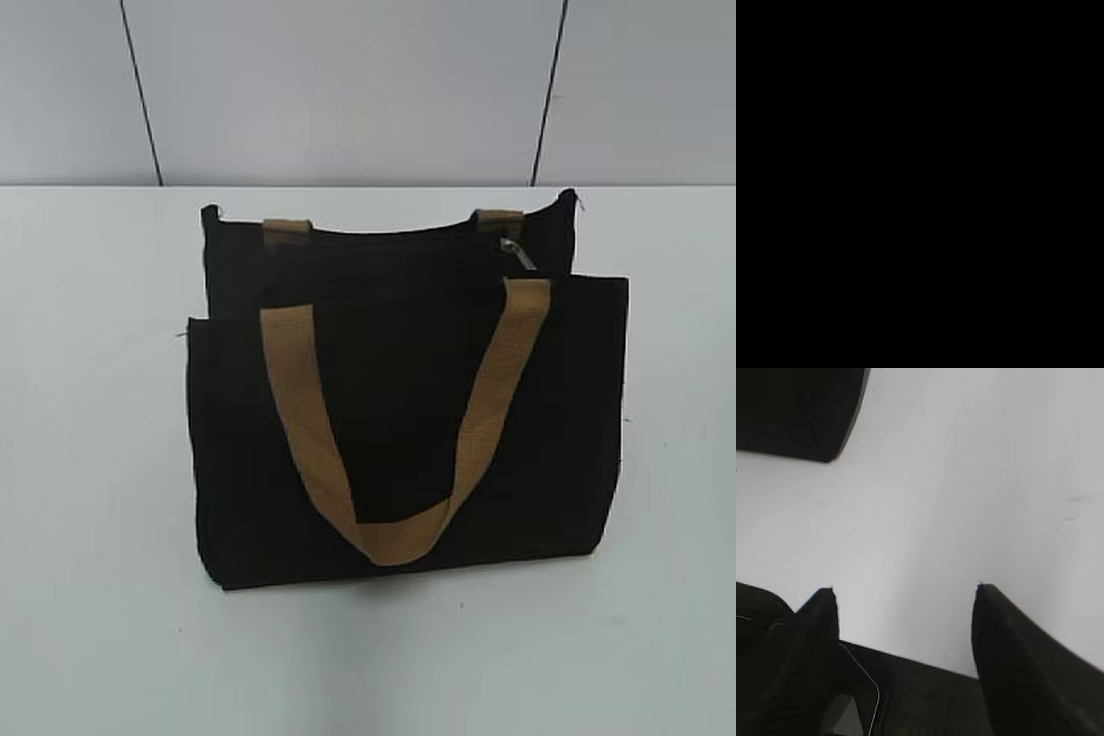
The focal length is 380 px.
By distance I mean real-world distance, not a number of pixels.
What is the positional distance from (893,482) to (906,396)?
3.67 inches

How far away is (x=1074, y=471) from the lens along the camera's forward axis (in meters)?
0.369

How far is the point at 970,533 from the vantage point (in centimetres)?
35.7

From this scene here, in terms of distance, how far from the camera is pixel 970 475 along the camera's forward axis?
367mm

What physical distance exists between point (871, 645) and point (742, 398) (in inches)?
9.08

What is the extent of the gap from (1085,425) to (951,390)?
13.8 cm

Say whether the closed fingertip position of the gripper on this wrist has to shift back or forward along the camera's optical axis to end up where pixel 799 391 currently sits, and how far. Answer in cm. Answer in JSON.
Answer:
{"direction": "forward", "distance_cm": 15.7}

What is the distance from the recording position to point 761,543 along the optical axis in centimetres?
35.3

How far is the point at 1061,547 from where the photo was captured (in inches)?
14.01

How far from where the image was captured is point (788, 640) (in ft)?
0.282

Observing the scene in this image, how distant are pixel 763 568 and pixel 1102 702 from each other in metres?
0.335

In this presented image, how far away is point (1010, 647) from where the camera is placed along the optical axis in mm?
88

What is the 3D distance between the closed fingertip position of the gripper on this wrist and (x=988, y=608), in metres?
0.030

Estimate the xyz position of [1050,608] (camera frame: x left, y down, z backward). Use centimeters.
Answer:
(-11.8, 5.1, -34.6)

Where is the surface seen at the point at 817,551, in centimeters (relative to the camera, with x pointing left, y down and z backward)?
(9.7, 0.0, -35.3)

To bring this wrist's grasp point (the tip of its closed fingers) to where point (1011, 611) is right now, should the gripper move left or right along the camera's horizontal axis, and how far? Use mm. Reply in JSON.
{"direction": "right", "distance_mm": 29}

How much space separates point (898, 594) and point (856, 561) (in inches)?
2.00

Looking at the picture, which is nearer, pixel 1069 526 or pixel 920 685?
pixel 1069 526

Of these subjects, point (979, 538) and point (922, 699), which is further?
point (922, 699)

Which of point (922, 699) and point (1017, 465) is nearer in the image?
point (1017, 465)

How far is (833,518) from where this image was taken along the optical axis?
358 mm

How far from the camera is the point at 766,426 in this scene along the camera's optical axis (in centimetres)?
31.9

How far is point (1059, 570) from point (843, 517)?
208 millimetres

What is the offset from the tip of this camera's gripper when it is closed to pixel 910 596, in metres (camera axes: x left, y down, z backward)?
(0.004, 0.020, -0.225)

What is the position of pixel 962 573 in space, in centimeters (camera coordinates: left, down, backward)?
(-3.9, 2.0, -35.1)
